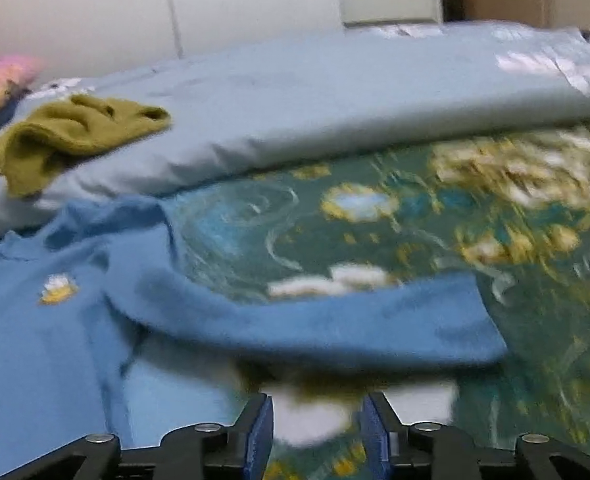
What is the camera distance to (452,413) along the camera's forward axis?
0.746 feet

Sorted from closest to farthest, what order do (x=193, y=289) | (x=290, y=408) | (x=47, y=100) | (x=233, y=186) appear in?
(x=290, y=408), (x=193, y=289), (x=233, y=186), (x=47, y=100)

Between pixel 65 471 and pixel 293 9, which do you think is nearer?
pixel 65 471

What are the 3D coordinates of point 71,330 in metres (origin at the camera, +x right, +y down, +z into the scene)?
(-0.175, 0.066, 0.352)

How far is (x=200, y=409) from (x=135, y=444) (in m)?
0.042

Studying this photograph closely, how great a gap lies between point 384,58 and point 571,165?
1.579ft

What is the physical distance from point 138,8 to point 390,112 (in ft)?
4.923

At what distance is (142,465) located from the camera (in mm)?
83

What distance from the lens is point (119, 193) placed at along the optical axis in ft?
1.799

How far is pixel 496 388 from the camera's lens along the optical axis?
0.771 feet

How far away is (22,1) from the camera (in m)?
1.555

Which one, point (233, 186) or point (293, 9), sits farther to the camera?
point (293, 9)

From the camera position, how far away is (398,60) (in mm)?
830

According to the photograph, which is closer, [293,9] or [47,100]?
[47,100]

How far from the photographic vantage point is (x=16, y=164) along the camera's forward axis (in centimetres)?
52.5

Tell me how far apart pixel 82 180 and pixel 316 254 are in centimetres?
32.8

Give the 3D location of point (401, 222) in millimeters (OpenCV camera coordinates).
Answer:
(90, -16, 412)

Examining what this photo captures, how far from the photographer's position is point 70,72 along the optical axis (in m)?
1.718

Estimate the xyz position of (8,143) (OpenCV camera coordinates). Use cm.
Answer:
(-34.5, -12.4, 51.5)

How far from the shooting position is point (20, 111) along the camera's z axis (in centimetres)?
125.5

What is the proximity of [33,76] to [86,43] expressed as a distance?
0.302m

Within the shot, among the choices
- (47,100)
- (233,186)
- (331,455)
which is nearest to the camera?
(331,455)

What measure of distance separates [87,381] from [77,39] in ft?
5.837
